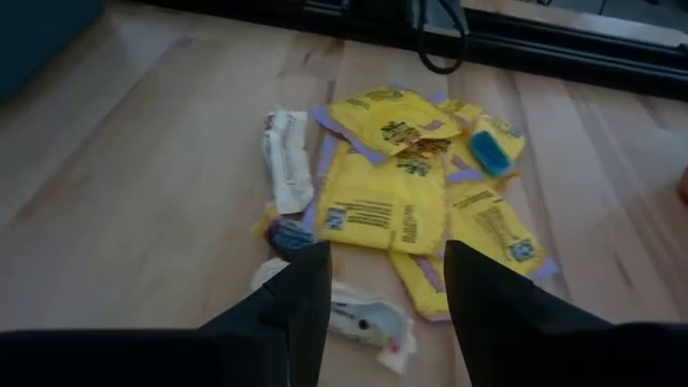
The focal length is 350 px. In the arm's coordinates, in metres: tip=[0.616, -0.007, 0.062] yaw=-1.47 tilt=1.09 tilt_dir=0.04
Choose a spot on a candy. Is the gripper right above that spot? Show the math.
Candy: at (388, 199)
Going straight down, the gripper lands at: (358, 317)
Error right in the image: about 0.018 m
Error up in the image: about 0.067 m
Image right, in the arm's axes = (cos(yaw), sin(yaw)) = (cos(-1.47), sin(-1.47)) = (0.101, -0.995)
Image up, in the arm's axes = (-sin(yaw), cos(yaw)) = (0.995, 0.101)
Move = error right * image right + error up * image up = 0.018 * (0.101, -0.995) + 0.067 * (0.995, 0.101) = (0.068, -0.011) m
New position = tip + move = (0.616, -0.007) + (0.068, -0.011) = (0.684, -0.018) m
Distance to move = sqrt(0.068^2 + (-0.011)^2) = 0.069 m
Lined up (within 0.02 m)? 0.069 >= 0.02, so no
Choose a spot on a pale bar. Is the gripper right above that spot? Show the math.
Pale bar: at (286, 161)
Going straight down, the gripper lands at: (358, 317)
Error right in the image: about -0.040 m
Error up in the image: about 0.084 m
Image right, in the arm's axes = (cos(yaw), sin(yaw)) = (cos(-1.47), sin(-1.47)) = (0.101, -0.995)
Image up, in the arm's axes = (-sin(yaw), cos(yaw)) = (0.995, 0.101)
Move = error right * image right + error up * image up = -0.040 * (0.101, -0.995) + 0.084 * (0.995, 0.101) = (0.080, 0.048) m
New position = tip + move = (0.616, -0.007) + (0.080, 0.048) = (0.696, 0.041) m
Distance to move = sqrt(0.080^2 + 0.048^2) = 0.093 m
Lined up (within 0.02 m)? 0.093 >= 0.02, so no
